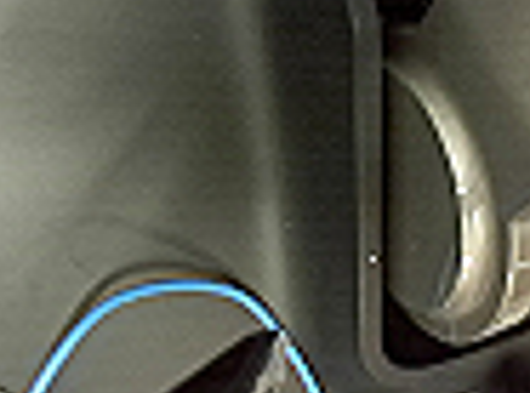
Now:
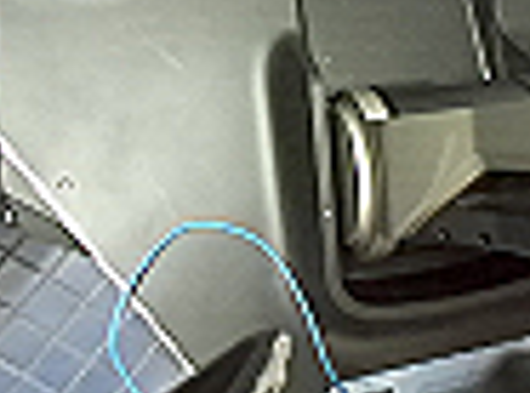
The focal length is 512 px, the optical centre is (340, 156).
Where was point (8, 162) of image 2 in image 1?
out of view
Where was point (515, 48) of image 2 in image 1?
out of view
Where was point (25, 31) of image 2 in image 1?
out of view
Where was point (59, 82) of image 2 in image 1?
out of view
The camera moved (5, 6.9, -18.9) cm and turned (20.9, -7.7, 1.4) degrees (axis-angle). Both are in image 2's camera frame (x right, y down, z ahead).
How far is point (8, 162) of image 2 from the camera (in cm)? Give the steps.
Same point in image 1: out of view, so can't triangulate
Estimated depth ≈ 34.9 cm
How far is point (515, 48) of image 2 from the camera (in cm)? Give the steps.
Same point in image 1: out of view, so can't triangulate
Estimated depth ≈ 48.0 cm
